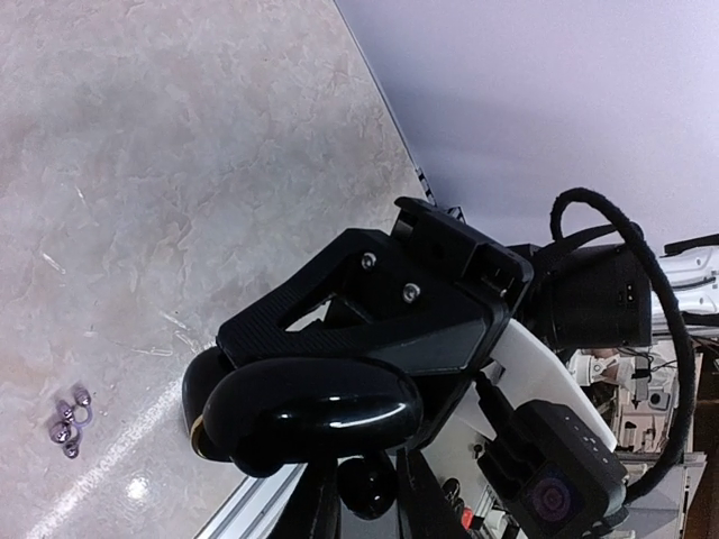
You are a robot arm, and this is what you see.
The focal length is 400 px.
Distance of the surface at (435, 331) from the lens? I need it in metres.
0.112 m.

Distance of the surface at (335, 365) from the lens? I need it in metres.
0.084 m.

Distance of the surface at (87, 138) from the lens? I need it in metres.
0.253 m.

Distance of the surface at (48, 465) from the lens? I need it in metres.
0.205 m.

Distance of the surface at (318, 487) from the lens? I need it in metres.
0.075 m.

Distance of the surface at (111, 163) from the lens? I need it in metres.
0.270 m.

